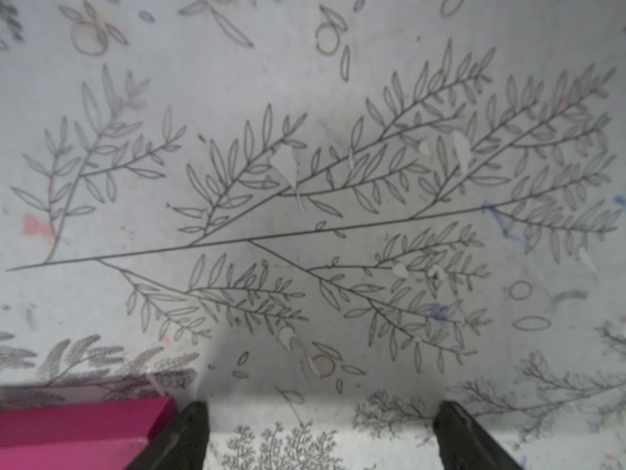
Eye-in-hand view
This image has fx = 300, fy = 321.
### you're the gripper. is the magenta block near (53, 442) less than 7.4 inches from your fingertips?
yep

